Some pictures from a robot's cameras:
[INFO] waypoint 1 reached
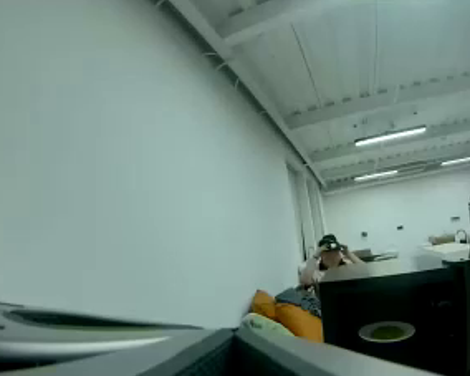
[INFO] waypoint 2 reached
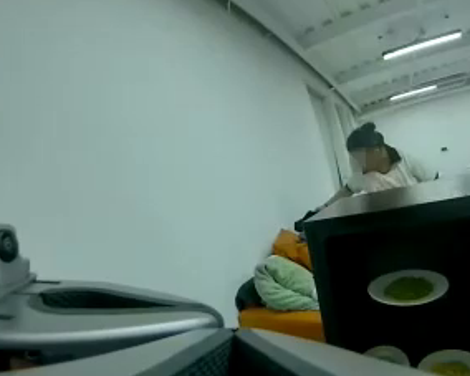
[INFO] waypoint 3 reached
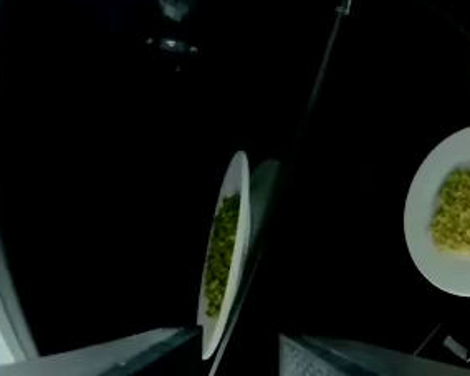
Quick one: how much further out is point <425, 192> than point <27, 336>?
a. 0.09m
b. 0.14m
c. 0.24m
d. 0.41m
a.

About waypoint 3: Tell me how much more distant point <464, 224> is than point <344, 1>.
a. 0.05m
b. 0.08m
b.

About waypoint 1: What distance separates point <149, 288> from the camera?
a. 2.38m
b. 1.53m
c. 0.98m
c.

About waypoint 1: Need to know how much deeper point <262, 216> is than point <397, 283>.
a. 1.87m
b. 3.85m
a.

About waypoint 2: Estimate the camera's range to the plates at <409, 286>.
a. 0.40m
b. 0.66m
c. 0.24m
a.

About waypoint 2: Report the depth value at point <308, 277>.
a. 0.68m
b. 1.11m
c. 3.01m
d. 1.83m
b.

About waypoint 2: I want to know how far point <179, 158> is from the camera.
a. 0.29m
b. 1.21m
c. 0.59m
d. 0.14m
b.

